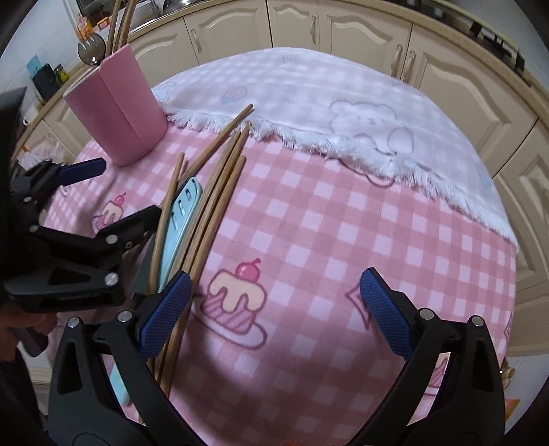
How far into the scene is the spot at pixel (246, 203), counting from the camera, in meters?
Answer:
0.143 m
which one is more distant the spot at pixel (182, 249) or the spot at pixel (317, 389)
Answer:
the spot at pixel (182, 249)
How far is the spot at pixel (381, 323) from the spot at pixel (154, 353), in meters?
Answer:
0.102 m
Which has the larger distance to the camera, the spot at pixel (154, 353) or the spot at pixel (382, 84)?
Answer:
the spot at pixel (382, 84)
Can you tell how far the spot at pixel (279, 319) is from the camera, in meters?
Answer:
0.107 m
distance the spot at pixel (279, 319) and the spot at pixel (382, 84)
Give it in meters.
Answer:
0.255 m
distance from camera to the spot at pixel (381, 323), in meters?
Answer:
0.081 m
